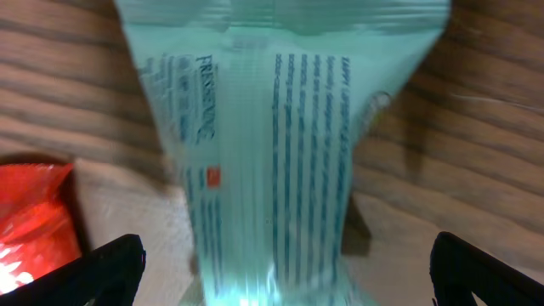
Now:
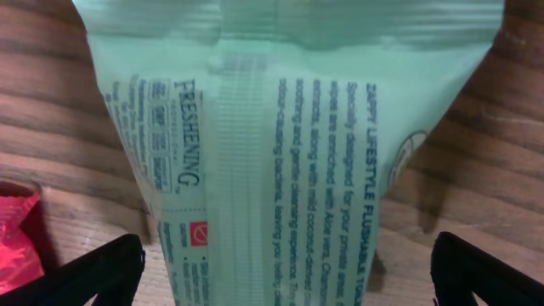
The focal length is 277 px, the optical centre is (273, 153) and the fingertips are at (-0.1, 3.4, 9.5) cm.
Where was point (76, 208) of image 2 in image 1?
[102, 177]
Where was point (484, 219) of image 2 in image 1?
[456, 188]
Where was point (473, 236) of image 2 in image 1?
[447, 204]
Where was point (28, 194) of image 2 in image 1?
[62, 163]
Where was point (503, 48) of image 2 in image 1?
[460, 36]
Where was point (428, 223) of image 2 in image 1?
[408, 192]
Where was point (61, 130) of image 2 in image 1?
[95, 107]
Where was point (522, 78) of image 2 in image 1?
[479, 62]
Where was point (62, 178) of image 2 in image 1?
[92, 149]
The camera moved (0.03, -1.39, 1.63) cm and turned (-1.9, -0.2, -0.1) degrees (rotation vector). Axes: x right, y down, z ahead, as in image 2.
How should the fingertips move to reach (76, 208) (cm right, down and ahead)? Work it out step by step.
Match in image 1: (102, 177)
Lens distortion: small
Without the rotation = (102, 177) rotated by (1.9, 0.2, 0.1) degrees = (104, 167)
Parallax in y = 167 - 208 = -41 px
Pixels from centre = 167 - 153 = 14 px
Depth = (focal length * move down - pixels from centre * move ahead) / parallax = (277 * (-1.39) - 14 * 1.63) / (-41) = (-385.03 - 22.82) / (-41) = -407.85 / (-41) = 9.9 cm
Right of the camera = (x - centre x) * depth / focal length = (76 - 273) * 9.9 / 277 = -7.0 cm
Down from the camera = (y - centre y) * depth / focal length = (208 - 153) * 9.9 / 277 = 2.0 cm
Offset = (right, down, depth) - fingertips = (-7.0, 2.0, 9.9) - (-0.1, 3.4, 9.5) = (-6.9, -1.4, 0.4) cm
Would the fingertips close on that exact spot? no
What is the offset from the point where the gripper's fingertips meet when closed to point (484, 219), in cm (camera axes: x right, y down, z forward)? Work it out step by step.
Match in image 1: (456, 188)
Lens distortion: small
Without the rotation = (456, 188) rotated by (1.9, 0.2, 0.1) degrees = (457, 179)
Parallax in y = 179 - 219 = -40 px
Pixels from centre = 179 - 153 = 26 px
Depth = (focal length * move down - pixels from centre * move ahead) / parallax = (277 * (-1.39) - 26 * 1.63) / (-40) = (-385.03 - 42.38) / (-40) = -427.41 / (-40) = 10.7 cm
Right of the camera: about 8.3 cm
Down from the camera: about 2.6 cm
Offset = (right, down, depth) - fingertips = (8.3, 2.6, 10.7) - (-0.1, 3.4, 9.5) = (8.4, -0.8, 1.2) cm
Would the fingertips close on that exact spot? no
